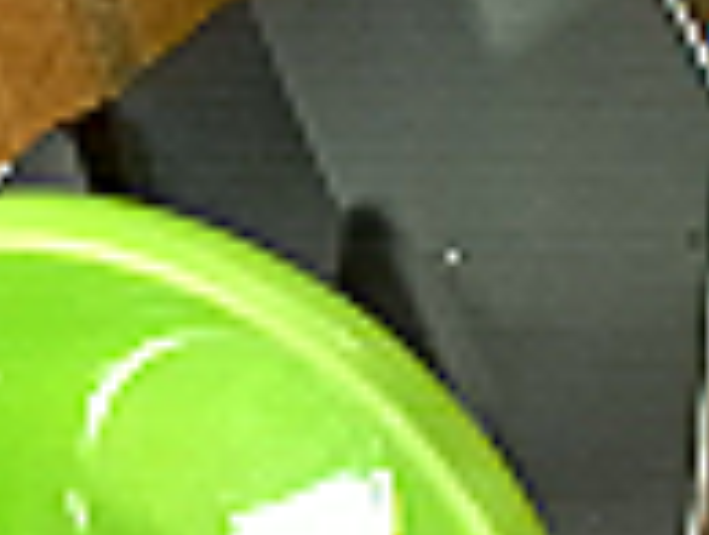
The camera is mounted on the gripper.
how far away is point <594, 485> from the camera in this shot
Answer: about 52.4 centimetres
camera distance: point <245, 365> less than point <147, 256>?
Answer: nope
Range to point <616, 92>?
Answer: about 50.2 centimetres
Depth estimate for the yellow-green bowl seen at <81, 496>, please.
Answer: about 17.1 centimetres
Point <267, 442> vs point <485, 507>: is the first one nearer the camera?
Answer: nope
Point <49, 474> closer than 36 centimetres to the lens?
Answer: yep
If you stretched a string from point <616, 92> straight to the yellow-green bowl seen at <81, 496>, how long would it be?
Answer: about 39.9 centimetres
